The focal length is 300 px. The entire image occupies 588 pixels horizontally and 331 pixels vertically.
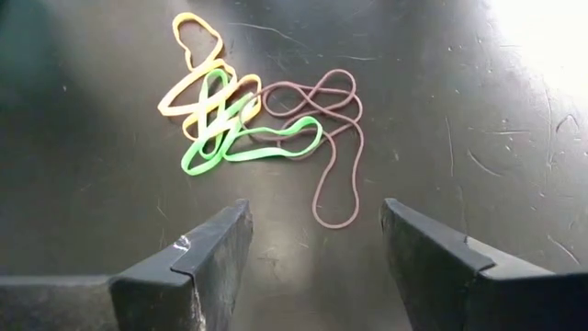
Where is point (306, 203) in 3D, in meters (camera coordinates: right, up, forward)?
(0.009, -0.026, 0.206)

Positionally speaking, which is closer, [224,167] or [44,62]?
[224,167]

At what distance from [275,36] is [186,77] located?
8.5 cm

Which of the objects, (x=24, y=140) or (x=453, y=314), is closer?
(x=453, y=314)

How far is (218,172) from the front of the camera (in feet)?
0.740

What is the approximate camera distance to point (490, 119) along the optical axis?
0.677 ft

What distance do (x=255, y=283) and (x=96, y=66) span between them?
0.259m

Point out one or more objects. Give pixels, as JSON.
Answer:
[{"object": "dark thin band", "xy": [335, 147]}]

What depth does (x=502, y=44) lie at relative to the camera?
0.226m

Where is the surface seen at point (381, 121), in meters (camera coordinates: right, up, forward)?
(0.064, 0.032, 0.219)

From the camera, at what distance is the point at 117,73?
0.923 ft

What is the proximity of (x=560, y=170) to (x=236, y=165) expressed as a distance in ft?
0.702

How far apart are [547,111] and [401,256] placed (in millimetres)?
191

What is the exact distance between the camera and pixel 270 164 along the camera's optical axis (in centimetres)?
22.1

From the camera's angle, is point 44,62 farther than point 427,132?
Yes

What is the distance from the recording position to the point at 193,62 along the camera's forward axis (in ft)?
0.886

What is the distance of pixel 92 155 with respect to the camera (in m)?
0.251

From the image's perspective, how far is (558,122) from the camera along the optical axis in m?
0.198
